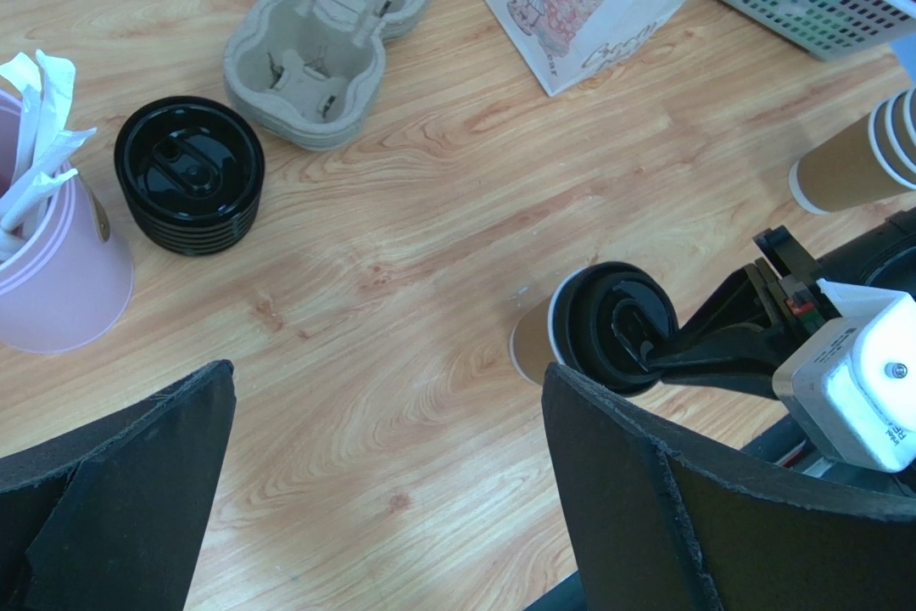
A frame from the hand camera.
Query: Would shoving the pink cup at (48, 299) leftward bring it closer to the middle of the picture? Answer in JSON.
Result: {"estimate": "no"}
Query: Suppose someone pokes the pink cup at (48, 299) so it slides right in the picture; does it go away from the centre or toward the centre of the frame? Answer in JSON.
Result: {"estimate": "toward the centre"}
